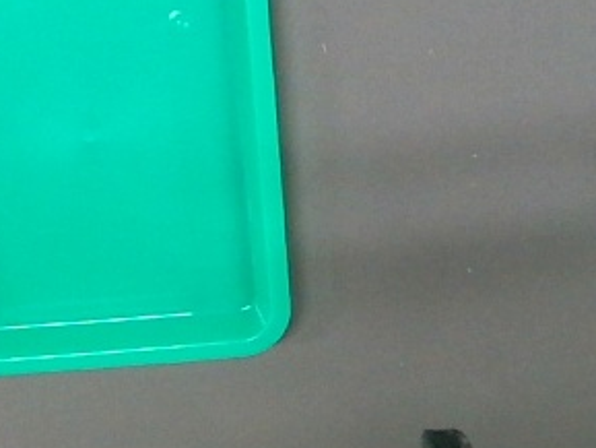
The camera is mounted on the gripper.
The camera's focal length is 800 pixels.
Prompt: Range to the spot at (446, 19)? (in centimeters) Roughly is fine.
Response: 54 cm

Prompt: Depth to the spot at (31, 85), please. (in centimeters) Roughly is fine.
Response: 54 cm

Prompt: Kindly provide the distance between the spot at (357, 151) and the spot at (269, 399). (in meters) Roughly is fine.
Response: 0.21 m

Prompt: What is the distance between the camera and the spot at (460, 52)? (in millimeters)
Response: 552 mm

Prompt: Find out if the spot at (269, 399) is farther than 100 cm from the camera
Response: no

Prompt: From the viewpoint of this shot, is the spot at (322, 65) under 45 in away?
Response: yes

